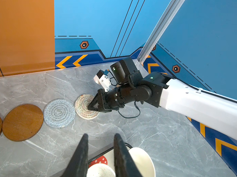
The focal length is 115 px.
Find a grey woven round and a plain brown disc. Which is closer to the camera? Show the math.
Grey woven round: pixel (59, 113), depth ≈ 41.3 cm
Plain brown disc: pixel (23, 122), depth ≈ 36.2 cm
Compare the depths: 36.2 < 41.3
Closer to the camera: plain brown disc
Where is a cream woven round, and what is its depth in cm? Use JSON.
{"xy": [83, 110], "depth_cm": 44.8}
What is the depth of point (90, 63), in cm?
66.2
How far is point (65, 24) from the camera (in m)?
0.445
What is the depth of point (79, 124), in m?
0.414
